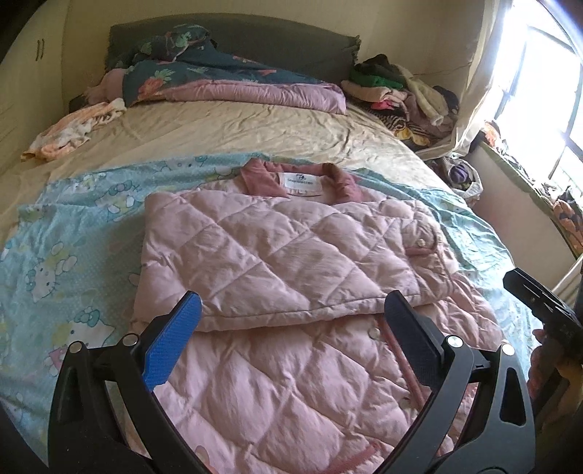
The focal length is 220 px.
(1) Along the viewing direction, how far away is the point at <304, 285> (cm)?
Solution: About 21.8 cm
(2) At what distance from the camera does the bed at <255, 128> appear (cm)?
Solution: About 68.6 cm
(3) what is distance of the point at <234, 248> to the camera
(in cm)
Solution: About 23.1 cm
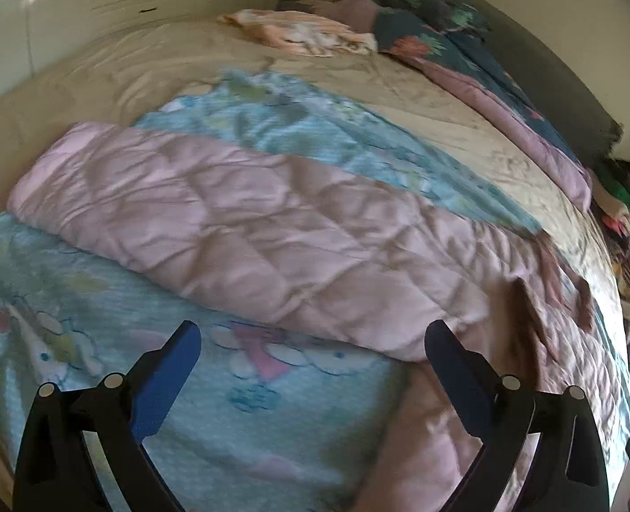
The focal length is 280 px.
(4) Along the viewing direction, how far away is the blue sheet at <267, 411> (cm)?
Solution: About 15.0 cm
(5) At what distance from the camera does the point at <409, 313> appear (cm)?
Solution: About 18.9 cm
(6) what is distance of the point at <213, 240> to the camera
(in cm)
Solution: About 17.9 cm
